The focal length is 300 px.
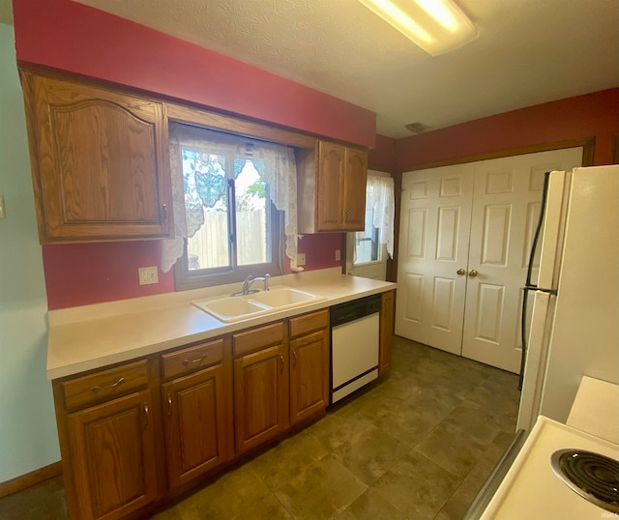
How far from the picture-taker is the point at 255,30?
1540mm

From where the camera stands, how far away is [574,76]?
2.05m

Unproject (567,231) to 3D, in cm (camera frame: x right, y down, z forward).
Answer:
(102, -11, 118)

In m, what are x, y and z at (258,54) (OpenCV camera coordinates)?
(-0.30, -1.20, 1.75)

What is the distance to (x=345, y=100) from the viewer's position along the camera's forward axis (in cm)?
240

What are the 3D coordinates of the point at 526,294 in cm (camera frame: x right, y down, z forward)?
(114, 18, 156)

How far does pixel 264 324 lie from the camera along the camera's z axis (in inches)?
69.0

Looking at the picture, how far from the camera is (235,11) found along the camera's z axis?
140cm

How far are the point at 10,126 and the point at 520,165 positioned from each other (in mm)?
3556

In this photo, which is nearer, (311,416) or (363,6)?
(363,6)

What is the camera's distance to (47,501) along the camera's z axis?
5.17 feet

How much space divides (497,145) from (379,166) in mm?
1112

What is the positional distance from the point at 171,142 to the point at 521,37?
2020mm

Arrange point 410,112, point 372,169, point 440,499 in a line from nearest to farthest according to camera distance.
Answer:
1. point 440,499
2. point 410,112
3. point 372,169

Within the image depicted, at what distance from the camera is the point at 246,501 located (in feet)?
5.09

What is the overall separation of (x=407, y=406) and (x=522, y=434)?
1430 mm

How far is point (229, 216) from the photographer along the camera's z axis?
2211 mm

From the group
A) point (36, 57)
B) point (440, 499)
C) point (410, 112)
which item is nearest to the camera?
point (36, 57)

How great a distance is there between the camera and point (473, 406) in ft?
7.74

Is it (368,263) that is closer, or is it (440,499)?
(440,499)

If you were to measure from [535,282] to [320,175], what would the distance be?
6.98ft

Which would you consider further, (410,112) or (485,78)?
(410,112)

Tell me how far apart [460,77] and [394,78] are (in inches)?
17.9
